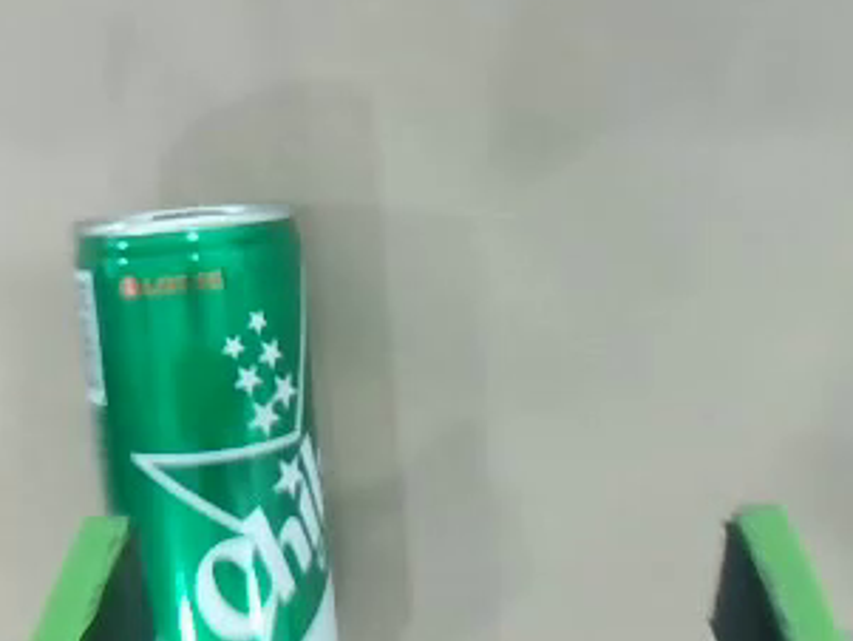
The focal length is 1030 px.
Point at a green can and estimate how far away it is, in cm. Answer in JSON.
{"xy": [188, 293], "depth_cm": 21.2}
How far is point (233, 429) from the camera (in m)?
0.215
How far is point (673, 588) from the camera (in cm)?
24.6
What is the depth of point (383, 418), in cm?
25.4
